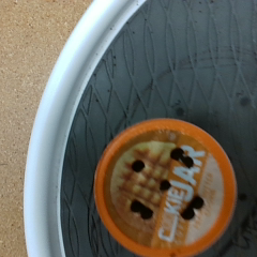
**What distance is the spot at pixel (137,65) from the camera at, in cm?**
16 cm

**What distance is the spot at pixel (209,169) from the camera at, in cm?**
12 cm

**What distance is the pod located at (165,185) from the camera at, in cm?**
12 cm

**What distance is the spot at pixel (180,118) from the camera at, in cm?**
16 cm

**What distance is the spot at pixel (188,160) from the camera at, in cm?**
12 cm

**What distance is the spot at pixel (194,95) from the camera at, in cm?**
16 cm

